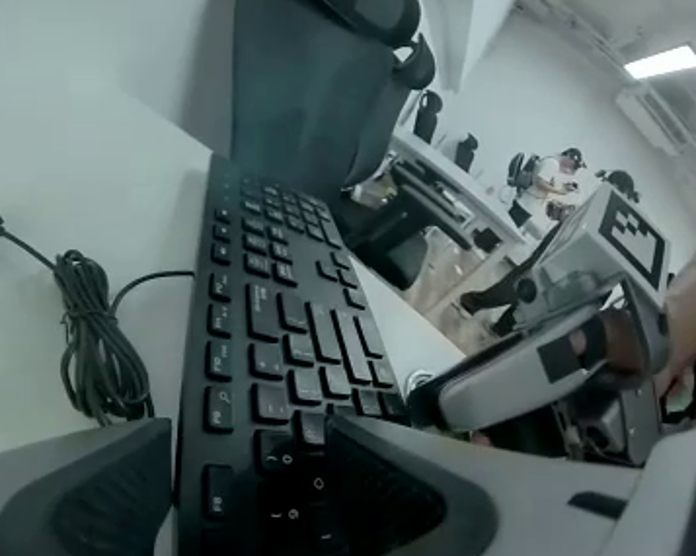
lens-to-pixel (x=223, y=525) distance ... 6.8 cm.
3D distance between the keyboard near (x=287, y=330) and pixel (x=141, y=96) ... 45.5 cm.
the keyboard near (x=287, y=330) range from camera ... 14.3 cm.
